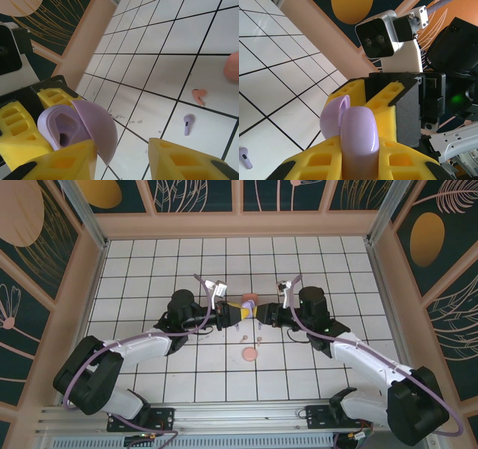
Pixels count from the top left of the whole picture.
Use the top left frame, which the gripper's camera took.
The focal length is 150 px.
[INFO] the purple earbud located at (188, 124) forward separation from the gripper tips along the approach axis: 124 mm.
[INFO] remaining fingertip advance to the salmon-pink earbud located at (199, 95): 152 mm.
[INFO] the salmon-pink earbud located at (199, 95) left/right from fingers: 134 mm right.
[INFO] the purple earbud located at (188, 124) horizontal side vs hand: Right.
